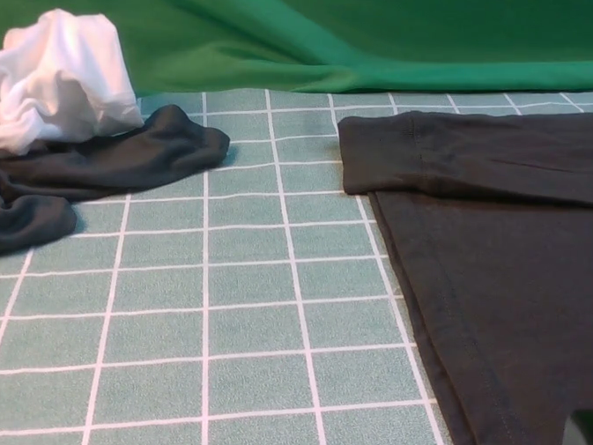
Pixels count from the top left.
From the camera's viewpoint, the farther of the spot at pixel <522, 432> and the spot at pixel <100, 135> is the spot at pixel <100, 135>.
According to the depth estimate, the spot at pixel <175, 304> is 16 inches from the camera.
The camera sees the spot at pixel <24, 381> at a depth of 14 inches.
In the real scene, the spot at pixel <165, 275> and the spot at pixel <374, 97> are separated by 11 inches, point to point.
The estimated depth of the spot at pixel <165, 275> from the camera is 17 inches.
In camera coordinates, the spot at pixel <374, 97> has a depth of 25 inches.
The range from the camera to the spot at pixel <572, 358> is 14 inches.
